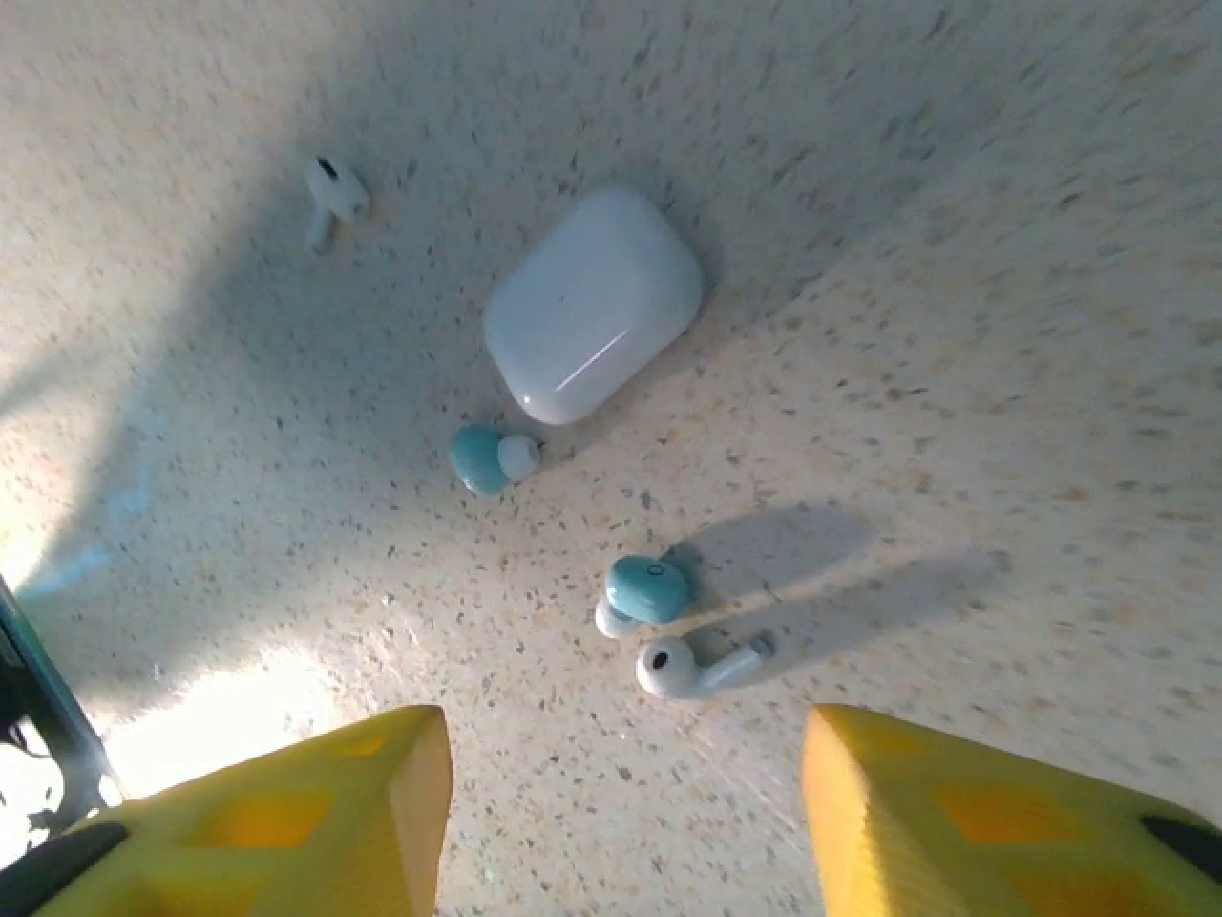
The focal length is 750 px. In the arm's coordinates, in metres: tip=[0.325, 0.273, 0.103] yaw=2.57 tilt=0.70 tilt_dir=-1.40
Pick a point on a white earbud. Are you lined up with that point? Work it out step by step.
White earbud: at (688, 663)
Spot straight below the gripper: (820, 624)
Gap right in the image ~ -0.028 m
Gap up in the image ~ -0.010 m
Image right, in the arm's axes = (cos(yaw), sin(yaw)) = (cos(2.57), sin(2.57)) = (-0.841, 0.541)
Image up, in the arm's axes = (-sin(yaw), cos(yaw)) = (-0.541, -0.841)
Move = gap right * image right + gap up * image up = -0.028 * (-0.841, 0.541) + (-0.010) * (-0.541, -0.841) = (0.029, -0.007) m
Goal = tip + move = (0.325, 0.273) + (0.029, -0.007) = (0.354, 0.266) m
Distance to move = sqrt(0.029**2 + (-0.007)**2) = 0.030 m
Lined up (within 0.02 m)? 0.030 >= 0.02, so no
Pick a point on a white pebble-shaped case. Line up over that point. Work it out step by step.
White pebble-shaped case: at (594, 304)
Spot straight below the gripper: (820, 624)
Gap right in the image ~ -0.048 m
Gap up in the image ~ 0.078 m
Image right, in the arm's axes = (cos(yaw), sin(yaw)) = (cos(2.57), sin(2.57)) = (-0.841, 0.541)
Image up, in the arm's axes = (-sin(yaw), cos(yaw)) = (-0.541, -0.841)
Move = gap right * image right + gap up * image up = -0.048 * (-0.841, 0.541) + 0.078 * (-0.541, -0.841) = (-0.002, -0.092) m
Goal = tip + move = (0.325, 0.273) + (-0.002, -0.092) = (0.323, 0.181) m
Distance to move = sqrt((-0.002)**2 + (-0.092)**2) = 0.092 m
Lined up before the move (within 0.02 m)? 0.092 >= 0.02, so no
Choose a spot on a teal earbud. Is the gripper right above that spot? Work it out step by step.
Teal earbud: at (646, 587)
Spot straight below the gripper: (820, 624)
Gap right in the image ~ -0.039 m
Gap up in the image ~ 0.008 m
Image right, in the arm's axes = (cos(yaw), sin(yaw)) = (cos(2.57), sin(2.57)) = (-0.841, 0.541)
Image up, in the arm's axes = (-sin(yaw), cos(yaw)) = (-0.541, -0.841)
Move = gap right * image right + gap up * image up = -0.039 * (-0.841, 0.541) + 0.008 * (-0.541, -0.841) = (0.028, -0.028) m
Goal = tip + move = (0.325, 0.273) + (0.028, -0.028) = (0.353, 0.245) m
Distance to move = sqrt(0.028**2 + (-0.028)**2) = 0.040 m
Lined up (within 0.02 m)? 0.040 >= 0.02, so no
